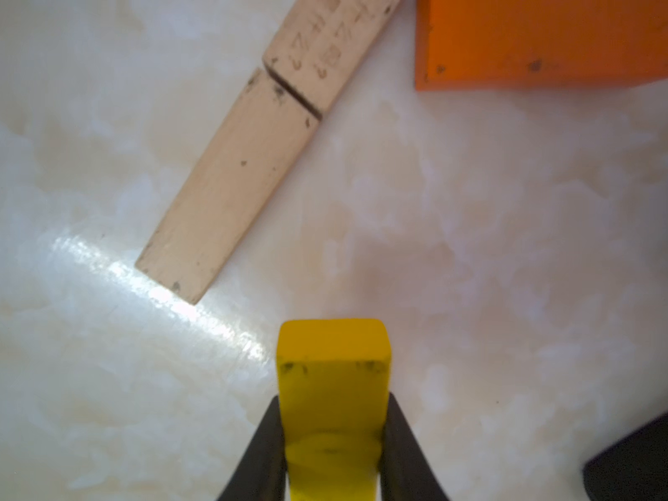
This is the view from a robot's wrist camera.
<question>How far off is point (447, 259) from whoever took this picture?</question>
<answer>about 4.9 in</answer>
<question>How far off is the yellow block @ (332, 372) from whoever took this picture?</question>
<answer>about 2.8 in</answer>
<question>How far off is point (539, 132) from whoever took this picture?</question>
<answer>about 4.5 in</answer>
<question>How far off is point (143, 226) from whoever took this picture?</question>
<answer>about 4.2 in</answer>
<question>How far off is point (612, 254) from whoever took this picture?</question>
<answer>about 5.2 in</answer>
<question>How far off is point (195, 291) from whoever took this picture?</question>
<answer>about 4.0 in</answer>
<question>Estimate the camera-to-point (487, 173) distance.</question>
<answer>about 4.6 in</answer>
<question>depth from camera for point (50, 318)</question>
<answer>about 4.4 in</answer>
